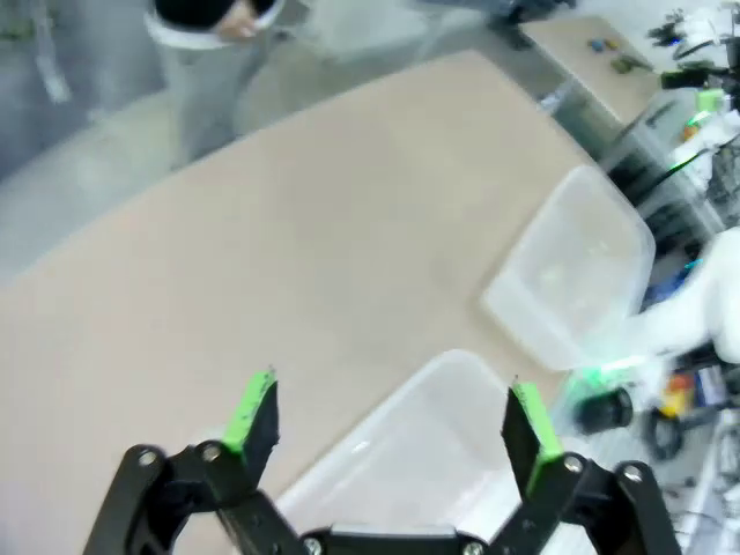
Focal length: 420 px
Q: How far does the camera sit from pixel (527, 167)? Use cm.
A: 75.7 cm
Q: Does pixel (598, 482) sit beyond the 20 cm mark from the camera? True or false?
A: false
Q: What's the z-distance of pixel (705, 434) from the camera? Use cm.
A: 73.6 cm
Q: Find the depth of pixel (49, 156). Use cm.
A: 130.4 cm
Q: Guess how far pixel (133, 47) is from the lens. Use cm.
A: 136.8 cm
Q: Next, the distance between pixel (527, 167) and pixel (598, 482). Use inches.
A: 30.2 in
